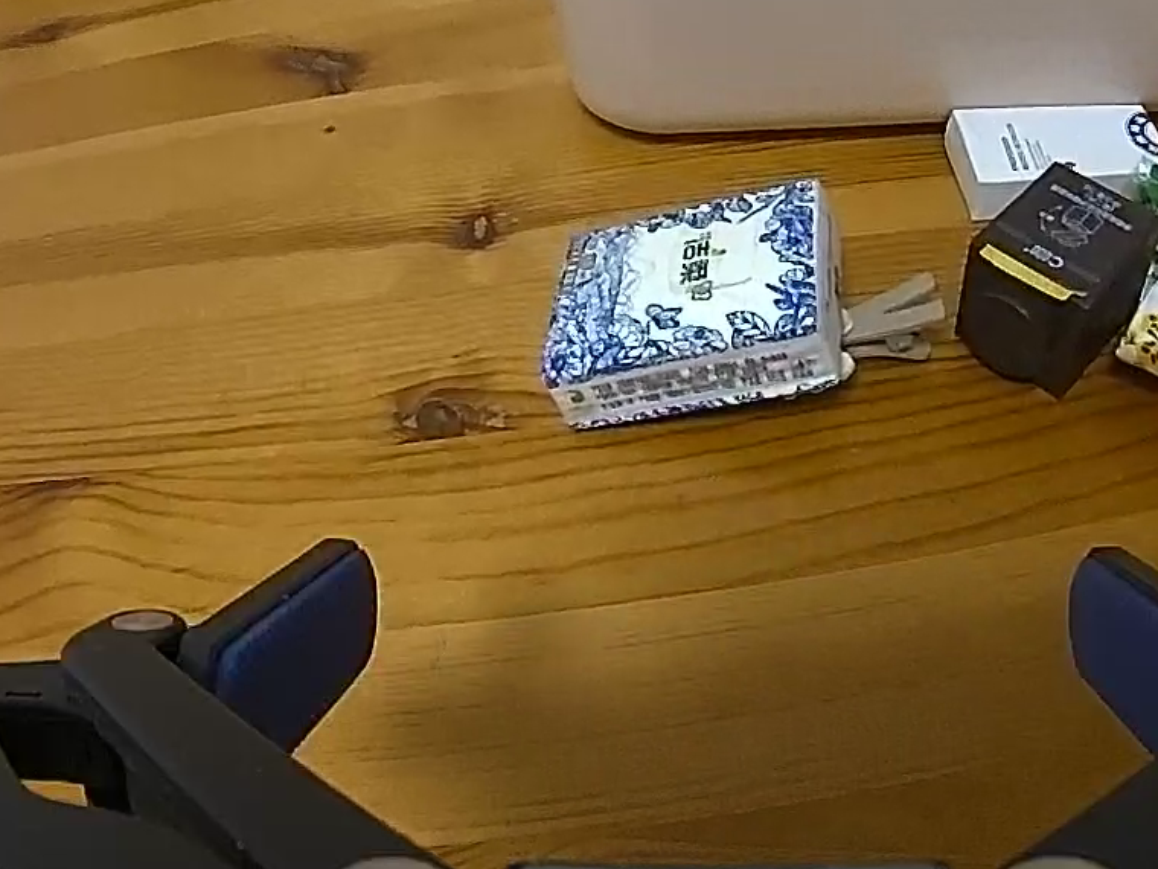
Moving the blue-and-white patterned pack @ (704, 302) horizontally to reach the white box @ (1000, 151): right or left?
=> right
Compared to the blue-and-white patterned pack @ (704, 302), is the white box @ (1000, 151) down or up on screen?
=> up
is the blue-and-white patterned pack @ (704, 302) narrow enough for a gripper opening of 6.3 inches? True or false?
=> true
